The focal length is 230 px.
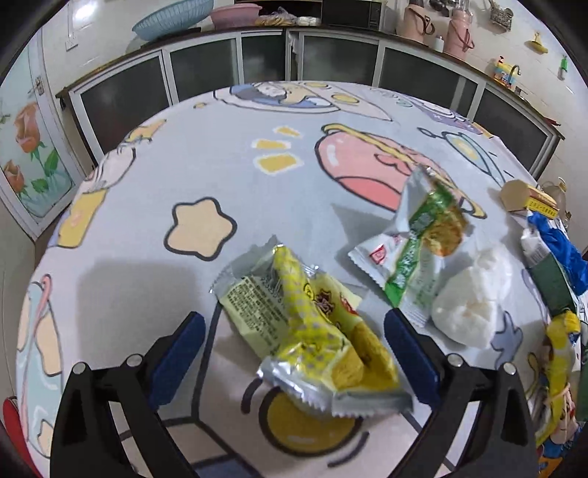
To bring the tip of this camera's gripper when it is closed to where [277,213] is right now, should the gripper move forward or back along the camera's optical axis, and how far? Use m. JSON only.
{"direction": "forward", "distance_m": 0.025}

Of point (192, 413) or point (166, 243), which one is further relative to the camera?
point (166, 243)

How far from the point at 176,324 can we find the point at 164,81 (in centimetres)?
125.1

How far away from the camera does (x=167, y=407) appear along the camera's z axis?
0.079m

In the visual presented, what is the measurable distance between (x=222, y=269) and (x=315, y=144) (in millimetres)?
159

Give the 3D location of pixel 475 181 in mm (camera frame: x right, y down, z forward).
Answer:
(234, -88, 211)

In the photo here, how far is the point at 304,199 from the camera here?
0.542 ft

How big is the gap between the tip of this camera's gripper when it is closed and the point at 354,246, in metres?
0.055

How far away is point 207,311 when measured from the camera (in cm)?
11.3

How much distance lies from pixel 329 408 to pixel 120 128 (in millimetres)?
1305

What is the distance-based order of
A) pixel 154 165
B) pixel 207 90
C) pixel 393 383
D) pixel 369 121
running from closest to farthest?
pixel 393 383
pixel 154 165
pixel 369 121
pixel 207 90

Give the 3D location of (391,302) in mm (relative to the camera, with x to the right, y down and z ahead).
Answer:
(58, 31, 123)

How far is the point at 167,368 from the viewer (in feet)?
0.226

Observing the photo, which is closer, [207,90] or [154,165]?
[154,165]

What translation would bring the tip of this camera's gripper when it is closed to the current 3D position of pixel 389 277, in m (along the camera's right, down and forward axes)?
(0.059, -0.018, 0.000)

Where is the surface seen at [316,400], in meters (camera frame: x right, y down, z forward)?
(0.009, 0.057, 0.072)

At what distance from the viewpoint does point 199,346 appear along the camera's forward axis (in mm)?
98

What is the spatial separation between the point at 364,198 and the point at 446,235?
71mm

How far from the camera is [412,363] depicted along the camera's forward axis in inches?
3.00

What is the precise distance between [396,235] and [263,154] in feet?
0.450

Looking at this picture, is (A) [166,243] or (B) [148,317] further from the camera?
(A) [166,243]

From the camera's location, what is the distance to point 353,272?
0.133 meters

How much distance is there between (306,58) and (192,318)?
1691 millimetres

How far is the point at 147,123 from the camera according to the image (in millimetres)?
251

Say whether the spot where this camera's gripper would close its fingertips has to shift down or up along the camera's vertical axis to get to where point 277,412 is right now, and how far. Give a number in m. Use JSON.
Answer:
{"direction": "down", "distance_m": 0.041}

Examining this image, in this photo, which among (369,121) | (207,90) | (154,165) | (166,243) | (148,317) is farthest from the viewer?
(207,90)

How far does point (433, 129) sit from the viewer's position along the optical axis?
11.24 inches
